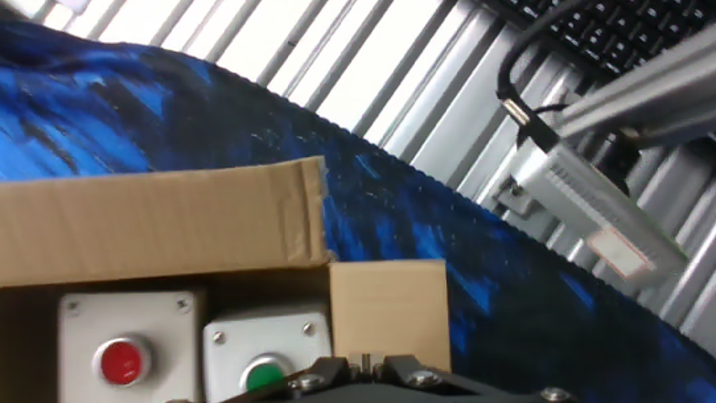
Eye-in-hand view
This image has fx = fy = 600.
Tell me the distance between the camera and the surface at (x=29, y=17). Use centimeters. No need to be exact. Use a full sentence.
The photo places the surface at (x=29, y=17) at a depth of 49 cm.
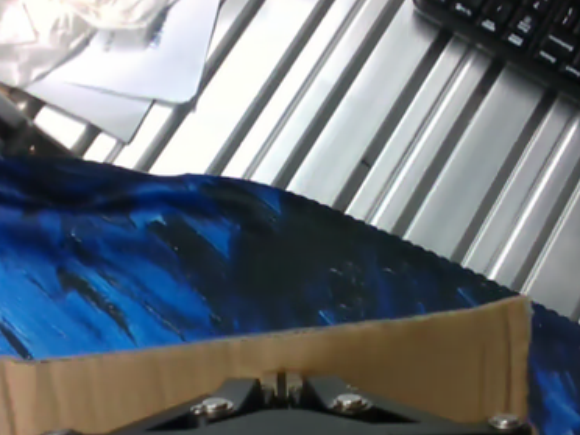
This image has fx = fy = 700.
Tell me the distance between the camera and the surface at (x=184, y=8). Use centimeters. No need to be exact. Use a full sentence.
The photo places the surface at (x=184, y=8) at a depth of 45 cm.
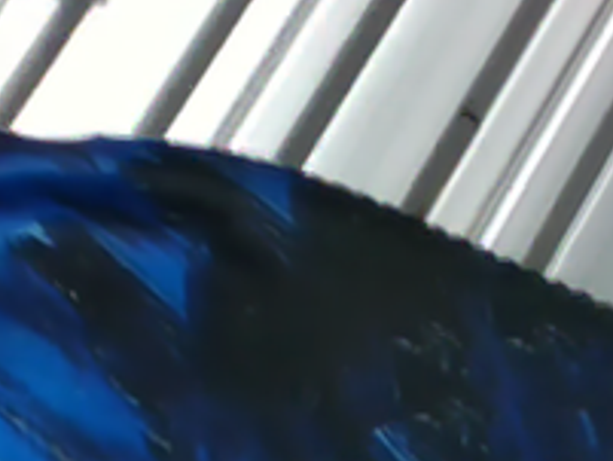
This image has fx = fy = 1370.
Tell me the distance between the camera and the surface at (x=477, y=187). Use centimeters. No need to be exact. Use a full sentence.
The photo places the surface at (x=477, y=187) at a depth of 42 cm.
